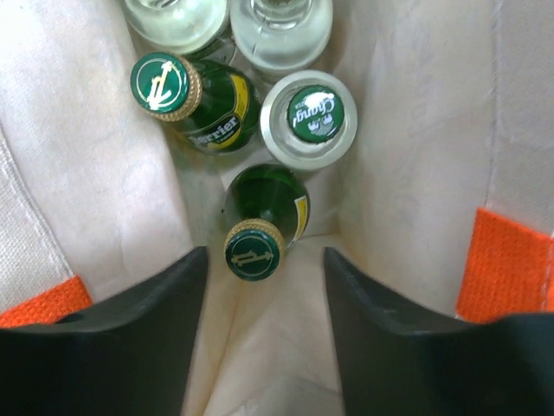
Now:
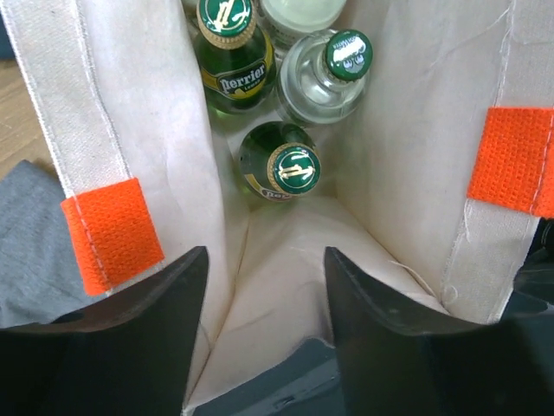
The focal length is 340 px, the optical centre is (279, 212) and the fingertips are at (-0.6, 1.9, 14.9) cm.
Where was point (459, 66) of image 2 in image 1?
[446, 139]
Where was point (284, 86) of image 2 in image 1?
[263, 132]
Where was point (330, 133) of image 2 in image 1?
[328, 169]
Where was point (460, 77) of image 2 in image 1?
[448, 152]
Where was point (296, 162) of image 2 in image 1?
[251, 248]
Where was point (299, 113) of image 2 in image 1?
[280, 162]
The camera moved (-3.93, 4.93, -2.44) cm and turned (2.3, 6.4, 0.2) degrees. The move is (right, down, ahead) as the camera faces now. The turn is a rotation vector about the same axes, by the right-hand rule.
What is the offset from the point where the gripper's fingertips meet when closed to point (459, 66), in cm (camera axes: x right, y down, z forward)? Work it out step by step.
Match in image 1: (446, 139)
Lens distortion: small
Corrected for the turn = (446, 139) rotated by (-2.3, -6.4, -0.2) degrees = (400, 156)
Parallax in y = 156 - 66 = 90 px
Pixels from centre = 156 - 212 = -56 px
Depth = (focal length * move down - pixels from centre * move ahead) / parallax = (340 * 4.93 - (-56) * (-2.44)) / 90 = (1676.2 - 136.64) / 90 = 1539.56 / 90 = 17.1 cm
Right of the camera: about 9.2 cm
Down from the camera: about -7.4 cm
Offset = (right, down, depth) - fingertips = (9.2, -7.4, 17.1) - (-0.6, 1.9, 14.9) = (9.8, -9.3, 2.2) cm
Would the fingertips close on that exact spot? no
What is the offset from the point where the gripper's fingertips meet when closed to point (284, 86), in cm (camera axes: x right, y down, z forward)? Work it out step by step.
Match in image 1: (263, 132)
Lens distortion: small
Corrected for the turn = (263, 132) rotated by (-2.3, -6.4, -0.2) degrees = (225, 146)
Parallax in y = 146 - 86 = 60 px
Pixels from centre = 146 - 212 = -66 px
Depth = (focal length * move down - pixels from centre * move ahead) / parallax = (340 * 4.93 - (-66) * (-2.44)) / 60 = (1676.2 - 161.04) / 60 = 1515.16 / 60 = 25.3 cm
Right of the camera = (x - centre x) * depth / focal length = (284 - 279) * 25.3 / 340 = 0.4 cm
Down from the camera = (y - centre y) * depth / focal length = (86 - 212) * 25.3 / 340 = -9.4 cm
Offset = (right, down, depth) - fingertips = (0.4, -9.4, 25.3) - (-0.6, 1.9, 14.9) = (1.0, -11.3, 10.4) cm
Would the fingertips close on that exact spot? no
